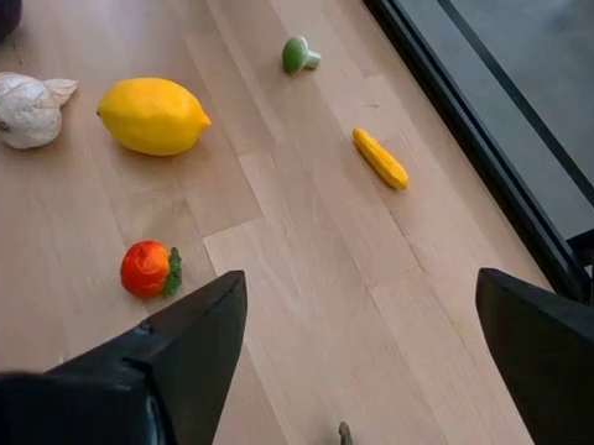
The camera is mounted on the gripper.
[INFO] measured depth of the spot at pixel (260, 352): 26 cm.
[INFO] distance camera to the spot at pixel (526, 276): 32 cm.
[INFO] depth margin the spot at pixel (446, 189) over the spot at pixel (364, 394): 8 cm.
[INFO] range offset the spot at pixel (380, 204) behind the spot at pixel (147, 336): 25 cm.
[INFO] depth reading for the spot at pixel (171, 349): 7 cm.
